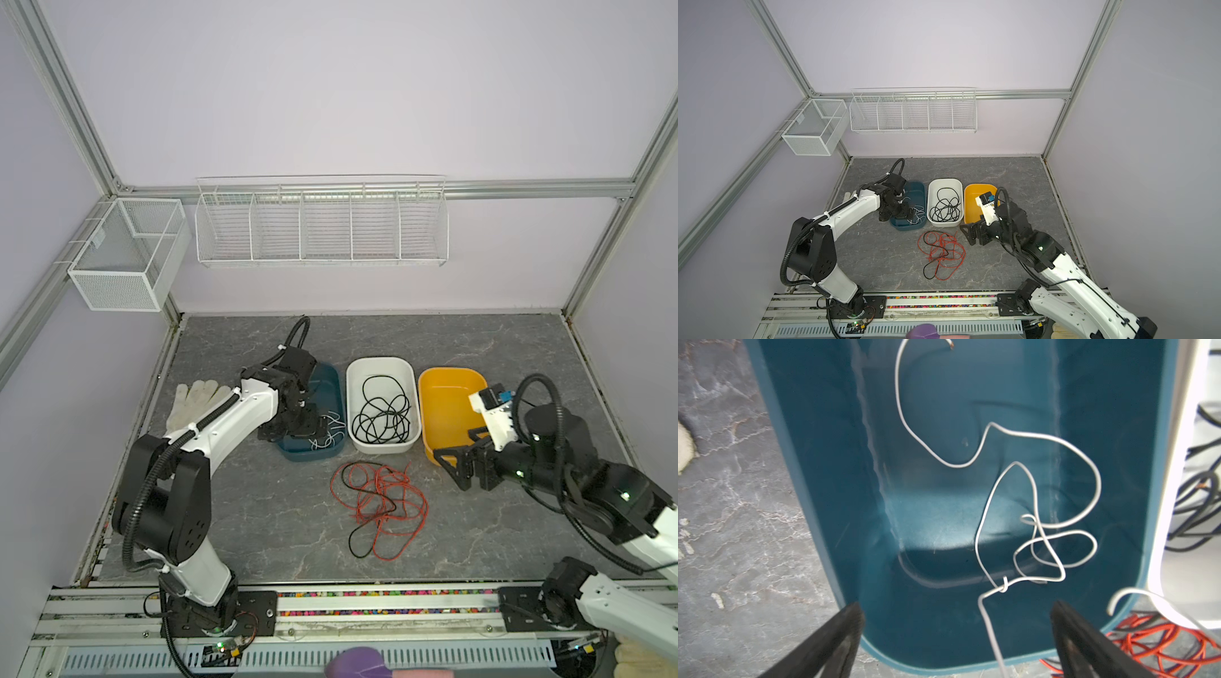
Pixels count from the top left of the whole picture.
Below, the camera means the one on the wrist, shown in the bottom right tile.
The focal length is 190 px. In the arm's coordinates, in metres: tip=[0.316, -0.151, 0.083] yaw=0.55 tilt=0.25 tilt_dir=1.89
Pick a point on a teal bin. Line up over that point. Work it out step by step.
Teal bin: pixel (825, 456)
Going straight down, the gripper lands at: (946, 551)
Gap right in the picture ~ -0.062 m
Gap up in the picture ~ 0.072 m
Picture right, in the arm's axes = (cos(yaw), sin(yaw)) = (cos(0.55), sin(0.55)) = (0.853, 0.523)
Picture up, in the arm's axes = (-sin(yaw), cos(yaw)) = (-0.523, 0.853)
Move = gap right * picture right + gap up * picture up = -0.062 * (0.853, 0.523) + 0.072 * (-0.523, 0.853) = (-0.091, 0.029) m
Target = tip + move = (0.316, -0.151) + (-0.091, 0.029) = (0.225, -0.122) m
Length of the move = sqrt((-0.091)**2 + 0.029**2) = 0.096 m
Already lined up (within 0.02 m)? 0.096 >= 0.02, so no
